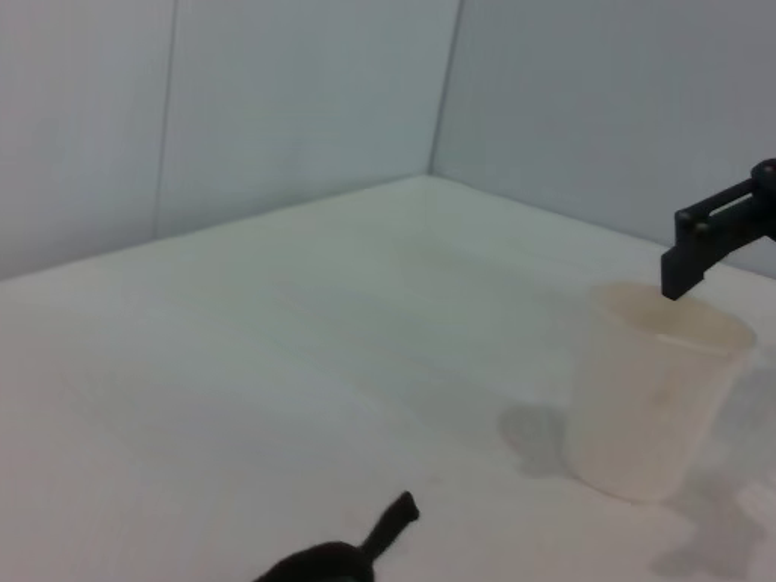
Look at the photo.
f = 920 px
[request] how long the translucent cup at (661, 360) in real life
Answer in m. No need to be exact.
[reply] Probably 0.09 m.
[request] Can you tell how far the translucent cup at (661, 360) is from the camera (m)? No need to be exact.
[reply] I'd estimate 0.37 m.
